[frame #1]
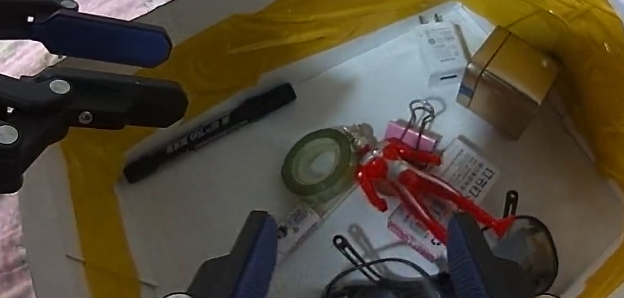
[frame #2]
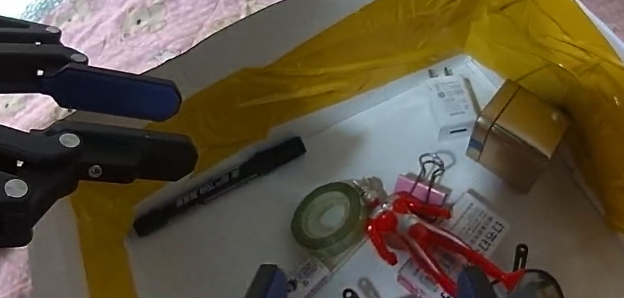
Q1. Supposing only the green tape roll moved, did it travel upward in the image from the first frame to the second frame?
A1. No.

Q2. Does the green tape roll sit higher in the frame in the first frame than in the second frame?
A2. Yes.

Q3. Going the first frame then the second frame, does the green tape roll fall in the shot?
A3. Yes.

